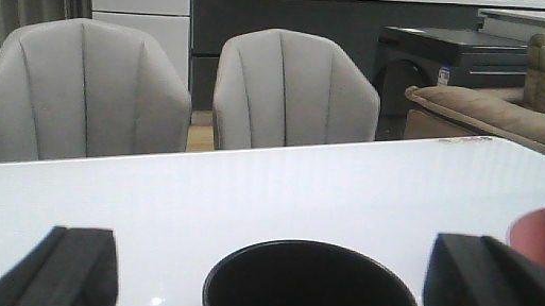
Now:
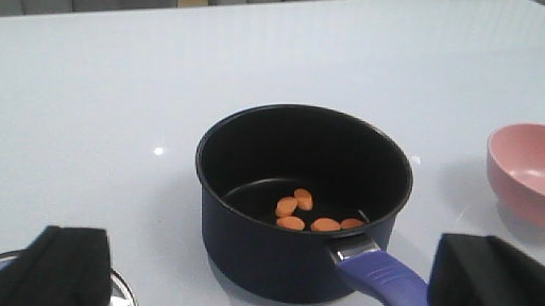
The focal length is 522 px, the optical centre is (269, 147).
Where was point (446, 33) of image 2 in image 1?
[442, 175]
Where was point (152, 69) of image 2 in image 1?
[160, 209]
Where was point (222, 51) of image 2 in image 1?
[228, 191]
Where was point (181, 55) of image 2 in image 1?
[188, 196]
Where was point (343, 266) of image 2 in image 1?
out of view
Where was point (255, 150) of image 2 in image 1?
[261, 287]
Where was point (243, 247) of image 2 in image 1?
out of view
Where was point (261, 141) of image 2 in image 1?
[267, 278]
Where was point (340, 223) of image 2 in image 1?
out of view
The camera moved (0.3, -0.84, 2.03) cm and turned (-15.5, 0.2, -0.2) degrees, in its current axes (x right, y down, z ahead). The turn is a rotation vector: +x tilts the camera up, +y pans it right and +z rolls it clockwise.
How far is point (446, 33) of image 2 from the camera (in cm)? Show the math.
In image 1: (442, 175)
Lens distortion: small
With the camera's turn undone = (442, 175) rotated by (15.5, -0.2, 0.2) degrees = (444, 33)
Parallax in x = 444 − 446 = -2 px, too small to triangulate
Depth by eye ≈ 92.6 cm
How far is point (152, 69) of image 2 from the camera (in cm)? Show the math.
In image 1: (160, 209)
Lens distortion: small
With the camera's turn undone = (160, 209) rotated by (15.5, -0.2, 0.2) degrees = (158, 66)
Parallax in x = 158 − 152 = 6 px, too small to triangulate
Depth by eye ≈ 71.1 cm
